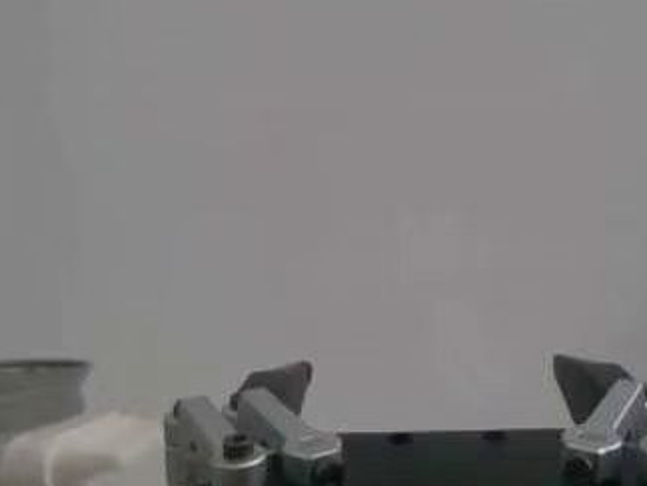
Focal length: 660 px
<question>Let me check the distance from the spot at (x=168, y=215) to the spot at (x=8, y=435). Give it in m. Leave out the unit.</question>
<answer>0.427</answer>
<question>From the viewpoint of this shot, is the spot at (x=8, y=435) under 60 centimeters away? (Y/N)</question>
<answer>Y</answer>
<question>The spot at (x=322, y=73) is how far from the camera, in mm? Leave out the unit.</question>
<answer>665</answer>
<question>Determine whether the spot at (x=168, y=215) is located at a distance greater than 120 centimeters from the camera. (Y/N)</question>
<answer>N</answer>
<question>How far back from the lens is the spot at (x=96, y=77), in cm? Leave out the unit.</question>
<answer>69.6</answer>
